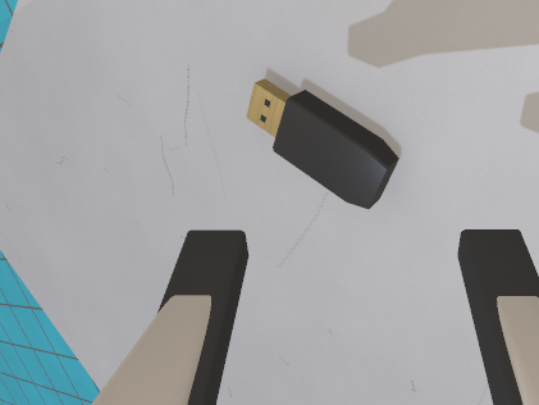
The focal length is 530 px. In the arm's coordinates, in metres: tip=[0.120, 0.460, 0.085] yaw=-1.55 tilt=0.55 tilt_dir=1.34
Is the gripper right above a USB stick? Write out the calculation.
USB stick: at (324, 142)
Spot straight below the gripper: (445, 150)
Error right in the picture ≈ -0.029 m
Error up in the picture ≈ -0.001 m
Picture right, in the arm's axes = (cos(yaw), sin(yaw)) = (cos(-1.55), sin(-1.55)) = (0.021, -1.000)
Picture up, in the arm's axes = (-sin(yaw), cos(yaw)) = (1.000, 0.021)
Move = error right × picture right + error up × picture up = -0.029 × (0.021, -1.000) + (-0.001) × (1.000, 0.021) = (-0.002, 0.029) m
Goal = tip + move = (0.120, 0.460) + (-0.002, 0.029) = (0.118, 0.489) m
Length of the move = √((-0.002)² + 0.029²) = 0.029 m
Lined up (within 0.02 m)? 0.029 ≥ 0.02, so no
